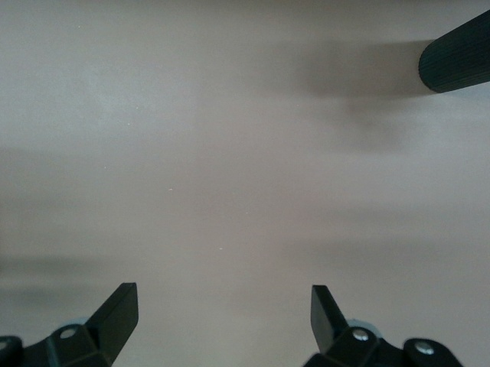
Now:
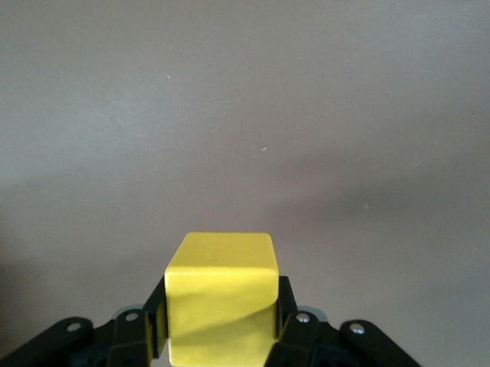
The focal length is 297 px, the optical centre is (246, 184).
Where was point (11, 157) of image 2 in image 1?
[8, 130]
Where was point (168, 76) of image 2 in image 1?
[128, 124]
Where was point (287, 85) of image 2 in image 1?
[199, 159]
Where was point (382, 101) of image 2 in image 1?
[252, 192]
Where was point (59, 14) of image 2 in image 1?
[77, 61]
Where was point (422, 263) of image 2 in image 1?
[244, 301]
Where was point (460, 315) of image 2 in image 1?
[258, 344]
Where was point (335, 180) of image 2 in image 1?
[208, 228]
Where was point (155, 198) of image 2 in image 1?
[91, 193]
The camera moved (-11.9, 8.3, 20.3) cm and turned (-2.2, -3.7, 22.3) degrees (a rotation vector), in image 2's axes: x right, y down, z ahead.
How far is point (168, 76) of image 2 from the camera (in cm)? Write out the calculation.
In image 1: (128, 124)
Lens distortion: small
Without the rotation = (128, 124) rotated by (2.2, 3.7, -22.3) degrees = (133, 159)
Parallax in y = 159 - 76 = 83 px
Pixels from centre = 159 - 184 = -25 px
Depth = (focal length * move down - pixels from centre * move ahead) / parallax = (297 * 8.3 - (-25) * 20.3) / 83 = (2465.1 - (-507.5)) / 83 = 2972.6 / 83 = 35.8 cm
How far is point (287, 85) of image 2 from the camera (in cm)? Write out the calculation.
In image 1: (199, 159)
Lens distortion: small
Without the rotation = (199, 159) rotated by (2.2, 3.7, -22.3) degrees = (210, 164)
Parallax in y = 164 - 85 = 79 px
Pixels from centre = 164 - 184 = -20 px
Depth = (focal length * move down - pixels from centre * move ahead) / parallax = (297 * 8.3 - (-20) * 20.3) / 79 = (2465.1 - (-406)) / 79 = 2871.1 / 79 = 36.3 cm
